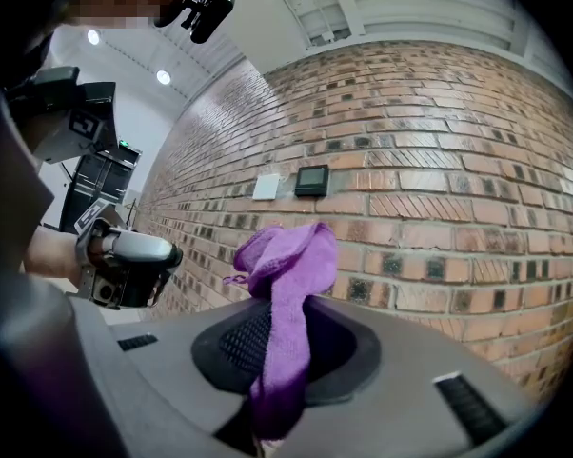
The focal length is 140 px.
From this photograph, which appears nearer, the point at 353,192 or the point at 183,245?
the point at 353,192

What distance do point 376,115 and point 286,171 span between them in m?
0.33

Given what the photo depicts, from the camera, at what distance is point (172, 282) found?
28.06 inches

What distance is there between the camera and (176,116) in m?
3.66

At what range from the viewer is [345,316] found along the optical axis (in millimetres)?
68

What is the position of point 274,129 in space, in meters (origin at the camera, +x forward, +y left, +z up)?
(0.528, 0.051, 0.421)

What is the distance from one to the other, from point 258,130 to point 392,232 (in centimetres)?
66.8

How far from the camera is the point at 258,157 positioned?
0.53m

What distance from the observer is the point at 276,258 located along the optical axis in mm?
95

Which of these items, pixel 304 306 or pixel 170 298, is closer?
pixel 304 306

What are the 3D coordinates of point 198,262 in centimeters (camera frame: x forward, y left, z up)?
(58.7, 39.8, -15.4)

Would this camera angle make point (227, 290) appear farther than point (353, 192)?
Yes

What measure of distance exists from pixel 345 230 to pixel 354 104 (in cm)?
43.8

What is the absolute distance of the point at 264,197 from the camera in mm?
450

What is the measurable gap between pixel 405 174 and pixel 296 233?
0.33 metres

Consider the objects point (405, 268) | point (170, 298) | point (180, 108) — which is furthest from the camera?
point (180, 108)

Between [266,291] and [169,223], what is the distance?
1.20 metres

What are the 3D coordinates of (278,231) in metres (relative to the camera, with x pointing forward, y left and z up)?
(0.118, 0.007, -0.002)

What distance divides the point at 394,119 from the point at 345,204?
304 millimetres

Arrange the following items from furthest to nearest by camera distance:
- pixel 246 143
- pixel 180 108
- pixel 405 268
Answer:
1. pixel 180 108
2. pixel 246 143
3. pixel 405 268

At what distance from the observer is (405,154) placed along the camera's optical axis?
26.3 cm

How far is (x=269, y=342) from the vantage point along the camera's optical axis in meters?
0.08

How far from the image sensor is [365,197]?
0.30 meters
